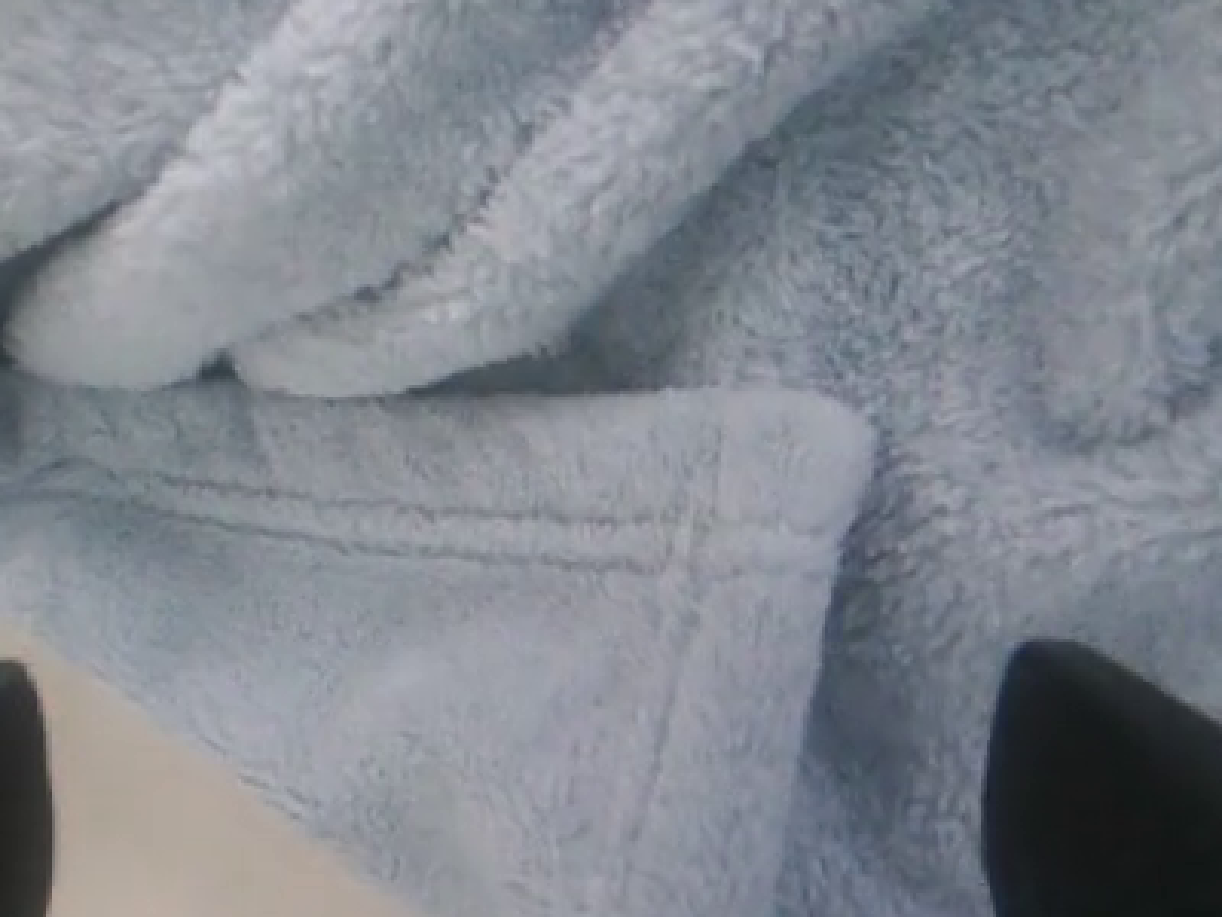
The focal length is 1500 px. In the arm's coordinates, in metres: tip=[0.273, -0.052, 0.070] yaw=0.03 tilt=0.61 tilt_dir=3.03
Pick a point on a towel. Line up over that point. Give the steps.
Towel: at (588, 588)
Where the gripper would land: (908, 538)
Offset right in the picture ≈ -0.041 m
Offset up in the picture ≈ -0.014 m
Picture right, in the arm's axes = (cos(yaw), sin(yaw)) = (cos(0.03), sin(0.03)) = (1.000, 0.030)
Picture up, in the arm's axes = (-sin(yaw), cos(yaw)) = (-0.030, 1.000)
Move = offset right × picture right + offset up × picture up = -0.041 × (1.000, 0.030) + (-0.014) × (-0.030, 1.000) = (-0.041, -0.015) m
Goal = tip + move = (0.273, -0.052) + (-0.041, -0.015) = (0.232, -0.067) m
Distance to move = √((-0.041)² + (-0.015)²) = 0.044 m
Lined up already (within 0.02 m)? 0.044 ≥ 0.02, so no
